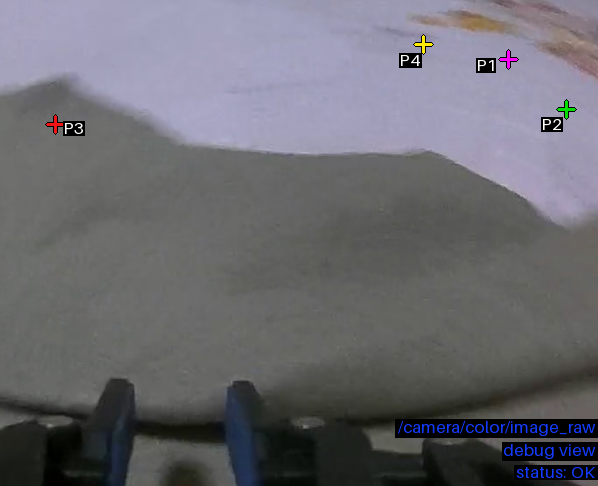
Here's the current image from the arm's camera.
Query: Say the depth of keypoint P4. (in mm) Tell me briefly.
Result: 600 mm, roughly.
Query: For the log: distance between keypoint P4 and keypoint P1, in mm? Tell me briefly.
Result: Approximately 86 mm.
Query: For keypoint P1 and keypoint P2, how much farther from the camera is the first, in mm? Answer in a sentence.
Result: That's about 95 mm.
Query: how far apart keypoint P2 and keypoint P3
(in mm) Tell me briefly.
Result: About 396 mm, straight-line.
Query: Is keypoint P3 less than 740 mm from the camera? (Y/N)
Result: Y.
